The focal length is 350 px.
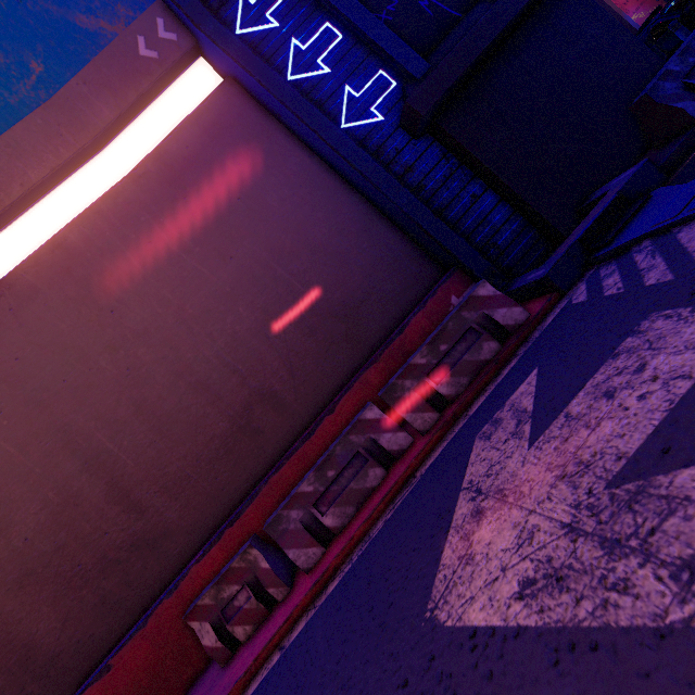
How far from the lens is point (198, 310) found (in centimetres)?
704

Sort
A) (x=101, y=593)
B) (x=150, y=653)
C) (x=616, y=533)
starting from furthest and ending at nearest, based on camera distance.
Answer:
(x=101, y=593)
(x=150, y=653)
(x=616, y=533)

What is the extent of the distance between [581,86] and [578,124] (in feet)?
2.45

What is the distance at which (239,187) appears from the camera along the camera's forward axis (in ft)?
24.2

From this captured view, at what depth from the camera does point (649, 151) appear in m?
6.35

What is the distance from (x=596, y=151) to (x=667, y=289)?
16.2ft

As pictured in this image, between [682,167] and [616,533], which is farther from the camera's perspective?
[682,167]

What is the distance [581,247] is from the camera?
5.20 meters

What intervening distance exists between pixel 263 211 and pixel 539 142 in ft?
18.2

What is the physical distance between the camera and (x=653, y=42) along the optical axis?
12305 mm

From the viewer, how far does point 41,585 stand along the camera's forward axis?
19.3ft

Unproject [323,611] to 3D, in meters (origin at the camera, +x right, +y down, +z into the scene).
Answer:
(-0.29, 3.12, 4.10)

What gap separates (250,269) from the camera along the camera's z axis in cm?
725

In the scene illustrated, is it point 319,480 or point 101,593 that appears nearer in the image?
point 319,480

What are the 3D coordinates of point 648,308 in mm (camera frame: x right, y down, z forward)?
(2840, -363, 3275)

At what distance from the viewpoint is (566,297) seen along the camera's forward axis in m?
5.10

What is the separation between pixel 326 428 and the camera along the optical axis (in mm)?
6430

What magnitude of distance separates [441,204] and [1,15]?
8397mm

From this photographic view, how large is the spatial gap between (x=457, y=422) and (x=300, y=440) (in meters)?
2.91

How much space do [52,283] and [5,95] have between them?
344 centimetres

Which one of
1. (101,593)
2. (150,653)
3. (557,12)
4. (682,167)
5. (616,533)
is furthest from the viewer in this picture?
(557,12)

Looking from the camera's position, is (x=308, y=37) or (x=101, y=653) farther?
(x=308, y=37)

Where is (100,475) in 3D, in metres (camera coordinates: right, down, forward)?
(-4.53, 2.34, 6.37)
